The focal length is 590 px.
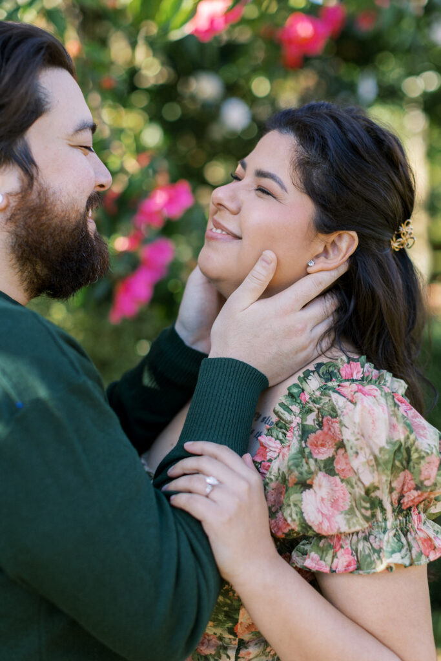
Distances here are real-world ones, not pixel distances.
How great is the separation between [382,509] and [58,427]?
2.47 ft

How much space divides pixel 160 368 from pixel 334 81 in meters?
3.64

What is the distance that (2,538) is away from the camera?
1.07m

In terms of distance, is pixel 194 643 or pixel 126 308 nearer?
pixel 194 643

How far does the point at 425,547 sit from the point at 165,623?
0.64 meters

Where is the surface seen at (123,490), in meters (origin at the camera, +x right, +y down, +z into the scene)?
(-0.18, 0.30, 1.12)

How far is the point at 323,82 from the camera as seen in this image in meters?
4.89

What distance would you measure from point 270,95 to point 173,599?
4228 mm

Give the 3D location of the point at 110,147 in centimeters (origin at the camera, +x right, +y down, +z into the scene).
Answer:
(-56, -93, 302)

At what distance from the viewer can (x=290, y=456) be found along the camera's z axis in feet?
4.72

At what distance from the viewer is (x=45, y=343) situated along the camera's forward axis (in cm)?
118

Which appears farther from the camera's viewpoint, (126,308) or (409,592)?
(126,308)

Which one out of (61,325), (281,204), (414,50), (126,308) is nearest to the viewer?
(281,204)

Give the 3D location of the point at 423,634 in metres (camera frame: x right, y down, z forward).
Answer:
(0.46, 0.69, 1.34)

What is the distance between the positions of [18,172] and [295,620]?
125 cm

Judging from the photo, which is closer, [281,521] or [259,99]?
[281,521]

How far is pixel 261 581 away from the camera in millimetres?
1274

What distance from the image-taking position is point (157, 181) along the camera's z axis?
3.33m

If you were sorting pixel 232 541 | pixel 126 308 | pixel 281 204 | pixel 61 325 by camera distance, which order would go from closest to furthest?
pixel 232 541, pixel 281 204, pixel 126 308, pixel 61 325

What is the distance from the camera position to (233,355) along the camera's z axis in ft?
5.37

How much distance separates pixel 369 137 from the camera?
6.35 feet

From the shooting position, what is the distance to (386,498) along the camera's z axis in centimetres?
134

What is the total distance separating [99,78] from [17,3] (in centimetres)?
76
